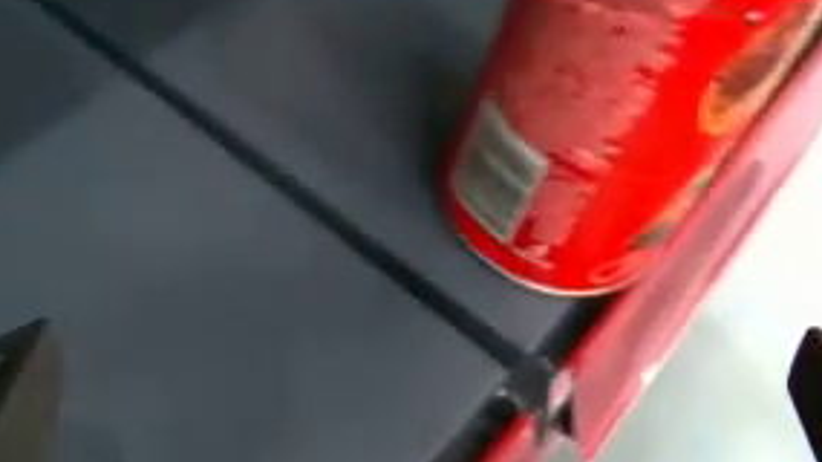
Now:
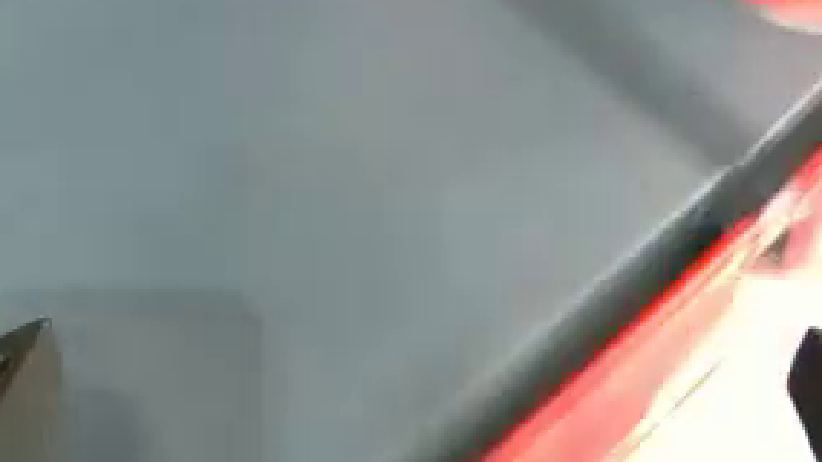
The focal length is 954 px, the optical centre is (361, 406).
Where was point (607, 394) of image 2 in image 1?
out of view
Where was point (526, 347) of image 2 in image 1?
out of view
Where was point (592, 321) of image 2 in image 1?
out of view
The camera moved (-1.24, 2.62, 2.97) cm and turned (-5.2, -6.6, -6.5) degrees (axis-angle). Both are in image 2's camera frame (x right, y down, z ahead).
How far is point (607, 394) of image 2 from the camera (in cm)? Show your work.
In image 1: out of view, so can't triangulate
Estimated depth ≈ 19.5 cm
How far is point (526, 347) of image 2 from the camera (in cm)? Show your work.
In image 1: out of view, so can't triangulate
Estimated depth ≈ 18.3 cm
